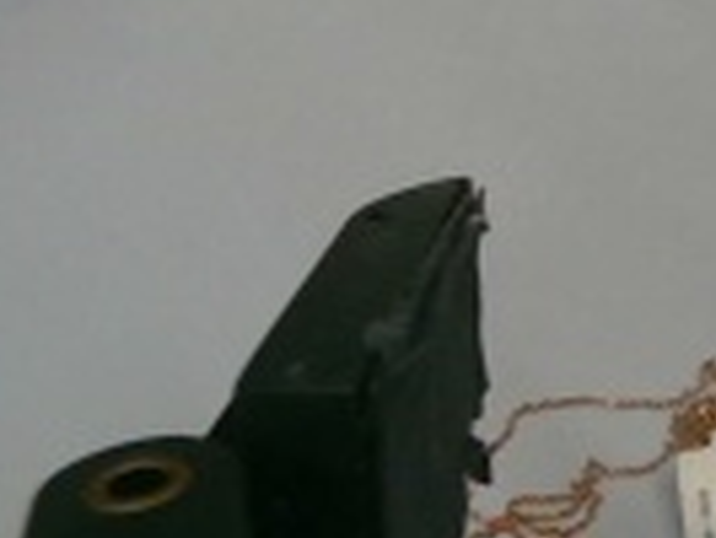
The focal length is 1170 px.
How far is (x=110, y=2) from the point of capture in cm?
25.1

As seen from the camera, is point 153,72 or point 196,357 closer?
point 196,357

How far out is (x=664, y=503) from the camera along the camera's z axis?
0.172 m

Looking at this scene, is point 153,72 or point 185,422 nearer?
point 185,422

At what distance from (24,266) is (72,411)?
0.031 metres

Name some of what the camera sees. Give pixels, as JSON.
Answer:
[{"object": "thin rose-gold necklace", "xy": [567, 535]}]

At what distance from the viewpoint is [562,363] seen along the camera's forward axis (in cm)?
18.7

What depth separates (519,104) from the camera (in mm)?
215

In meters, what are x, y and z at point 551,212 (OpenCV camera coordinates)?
(0.034, -0.010, 0.202)

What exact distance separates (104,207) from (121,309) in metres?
0.022

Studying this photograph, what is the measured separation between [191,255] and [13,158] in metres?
0.042

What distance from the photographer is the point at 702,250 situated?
0.626 ft

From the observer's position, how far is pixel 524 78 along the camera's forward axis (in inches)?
8.58

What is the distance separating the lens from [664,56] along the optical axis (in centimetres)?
21.2

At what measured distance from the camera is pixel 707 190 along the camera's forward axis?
19.6cm

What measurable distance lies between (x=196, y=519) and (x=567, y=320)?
5.08 inches

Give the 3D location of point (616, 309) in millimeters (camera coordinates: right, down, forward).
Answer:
(42, 7, 190)
